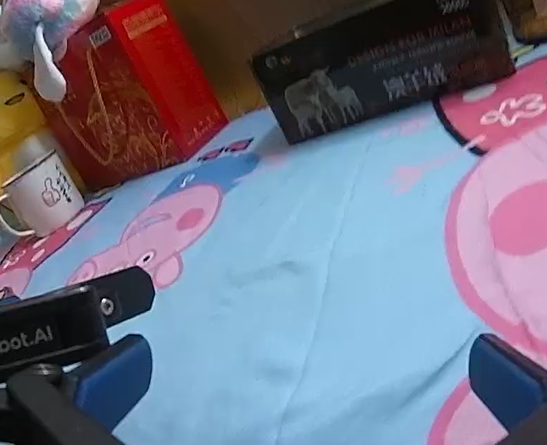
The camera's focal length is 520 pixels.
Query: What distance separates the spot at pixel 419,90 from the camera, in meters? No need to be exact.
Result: About 0.38 m from the camera.
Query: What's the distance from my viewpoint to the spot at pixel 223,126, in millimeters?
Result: Its depth is about 652 mm.
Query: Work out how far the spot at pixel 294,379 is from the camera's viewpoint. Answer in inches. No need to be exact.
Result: About 8 in from the camera.
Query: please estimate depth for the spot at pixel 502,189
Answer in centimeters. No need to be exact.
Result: I'd estimate 24 cm.
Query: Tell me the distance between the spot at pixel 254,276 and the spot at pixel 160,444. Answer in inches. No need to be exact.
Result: Roughly 4 in in a straight line.
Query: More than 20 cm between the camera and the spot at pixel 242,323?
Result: Yep.
